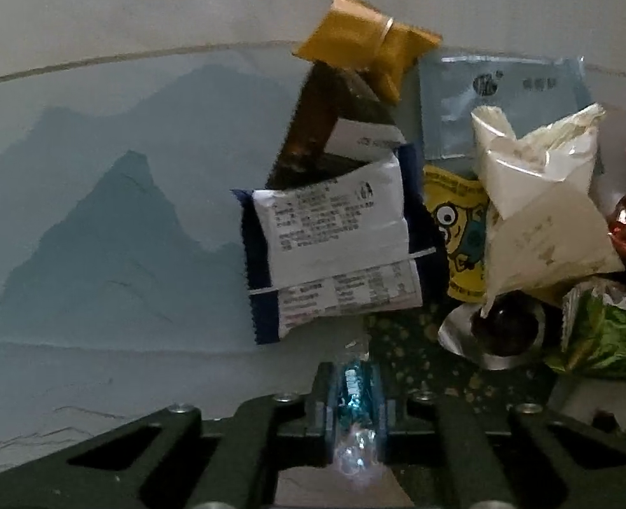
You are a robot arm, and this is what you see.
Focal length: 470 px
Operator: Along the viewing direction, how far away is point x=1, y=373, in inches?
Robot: 7.8
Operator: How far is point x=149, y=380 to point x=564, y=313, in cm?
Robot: 17.6
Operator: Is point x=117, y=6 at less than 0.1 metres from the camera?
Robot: no
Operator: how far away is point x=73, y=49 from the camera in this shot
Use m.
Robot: 0.212
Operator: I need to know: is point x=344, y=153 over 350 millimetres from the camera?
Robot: no
